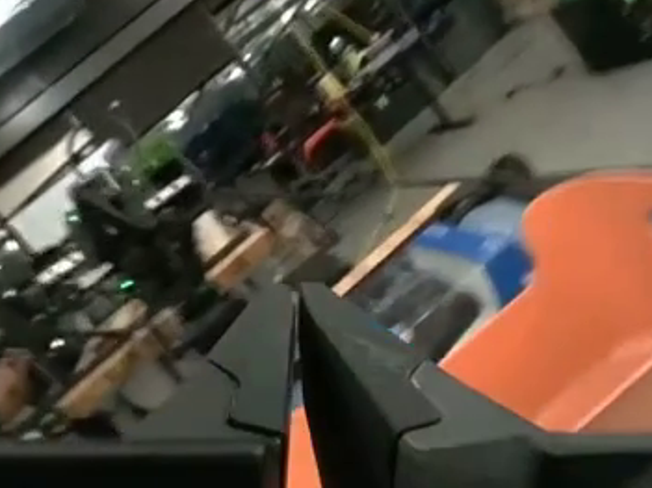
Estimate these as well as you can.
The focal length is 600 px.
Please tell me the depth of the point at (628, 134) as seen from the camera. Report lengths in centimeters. 248.1 centimeters
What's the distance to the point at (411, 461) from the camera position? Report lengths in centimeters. 5.8 centimeters
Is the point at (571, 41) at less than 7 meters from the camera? Yes
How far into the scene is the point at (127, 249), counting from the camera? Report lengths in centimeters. 63.3 centimeters
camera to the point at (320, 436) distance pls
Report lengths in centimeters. 8.9 centimeters
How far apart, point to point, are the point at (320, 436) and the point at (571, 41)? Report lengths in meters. 3.633 meters
